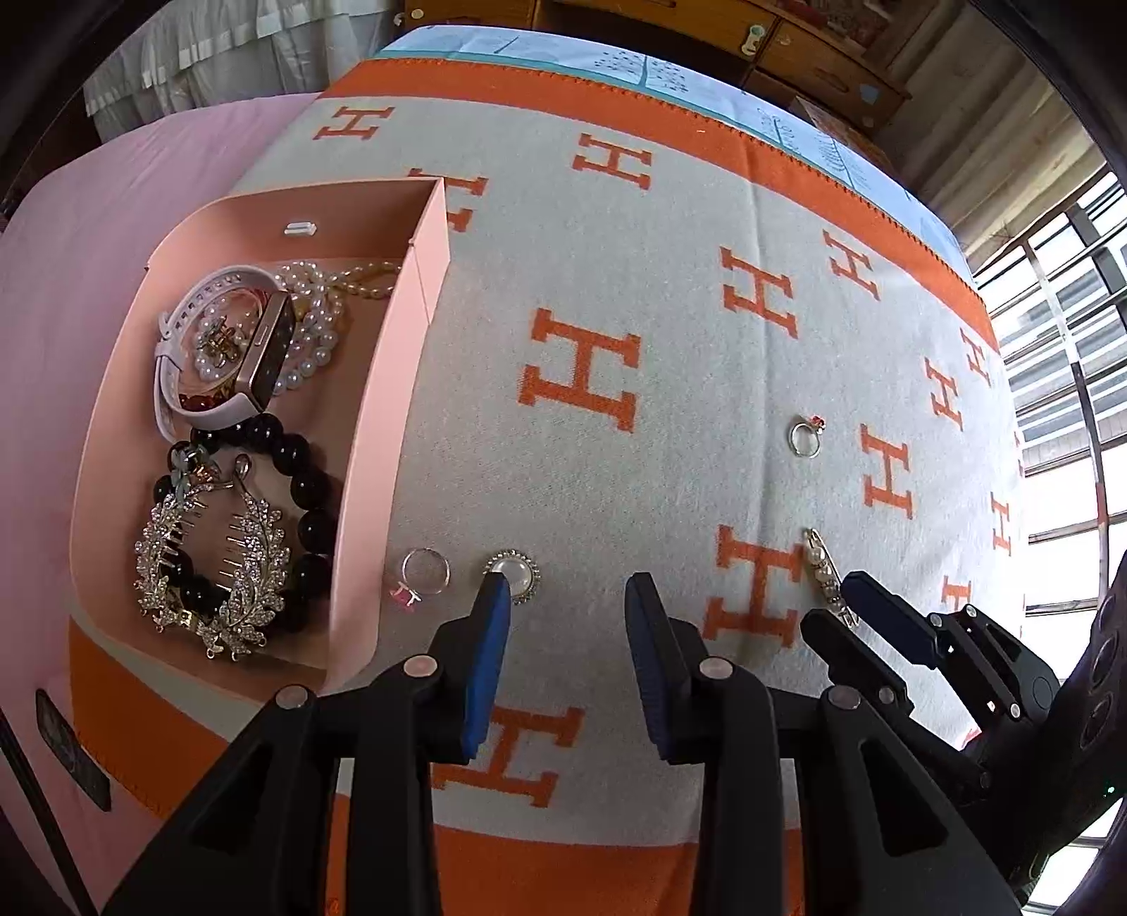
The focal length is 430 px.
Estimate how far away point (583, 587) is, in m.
0.150
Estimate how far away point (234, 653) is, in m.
0.103
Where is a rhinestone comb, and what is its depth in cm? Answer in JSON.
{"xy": [212, 564], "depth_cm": 12.1}
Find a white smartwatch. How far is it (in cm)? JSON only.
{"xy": [233, 339], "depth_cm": 13.8}
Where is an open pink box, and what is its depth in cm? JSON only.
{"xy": [395, 452], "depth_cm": 14.3}
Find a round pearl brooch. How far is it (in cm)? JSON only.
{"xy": [520, 573], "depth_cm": 14.7}
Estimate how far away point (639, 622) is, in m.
0.104
